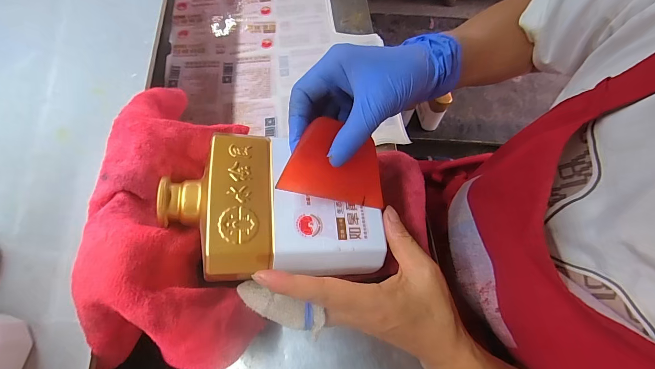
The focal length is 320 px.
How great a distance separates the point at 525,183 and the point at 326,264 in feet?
0.551

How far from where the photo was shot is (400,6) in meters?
1.378

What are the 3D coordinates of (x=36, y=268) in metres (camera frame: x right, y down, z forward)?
(-0.206, 0.059, 0.224)

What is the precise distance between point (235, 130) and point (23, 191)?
0.166 m

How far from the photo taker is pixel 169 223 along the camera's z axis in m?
0.230

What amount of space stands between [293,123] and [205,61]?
298mm

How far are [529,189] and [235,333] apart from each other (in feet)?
0.834

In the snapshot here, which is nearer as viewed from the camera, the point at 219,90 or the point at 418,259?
the point at 418,259

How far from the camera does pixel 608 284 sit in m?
0.221

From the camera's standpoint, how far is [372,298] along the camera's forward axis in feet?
0.696

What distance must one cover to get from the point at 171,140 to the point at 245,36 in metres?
0.288

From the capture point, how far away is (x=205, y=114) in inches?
16.35

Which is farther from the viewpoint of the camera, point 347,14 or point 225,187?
point 347,14

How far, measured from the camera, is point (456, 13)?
1.456 m

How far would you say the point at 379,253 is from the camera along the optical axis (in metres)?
0.246

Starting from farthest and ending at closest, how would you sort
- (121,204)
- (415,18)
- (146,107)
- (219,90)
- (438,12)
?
1. (438,12)
2. (415,18)
3. (219,90)
4. (146,107)
5. (121,204)

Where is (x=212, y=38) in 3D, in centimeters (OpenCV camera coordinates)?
(-17.1, -21.6, 46.9)

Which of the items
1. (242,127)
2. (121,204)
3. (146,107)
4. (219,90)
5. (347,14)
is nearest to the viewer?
(121,204)

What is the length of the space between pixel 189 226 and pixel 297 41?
33.8 centimetres

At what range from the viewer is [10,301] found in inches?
8.39

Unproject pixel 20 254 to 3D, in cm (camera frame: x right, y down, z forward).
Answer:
(-22.0, 5.1, 22.7)

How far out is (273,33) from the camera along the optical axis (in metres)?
0.472
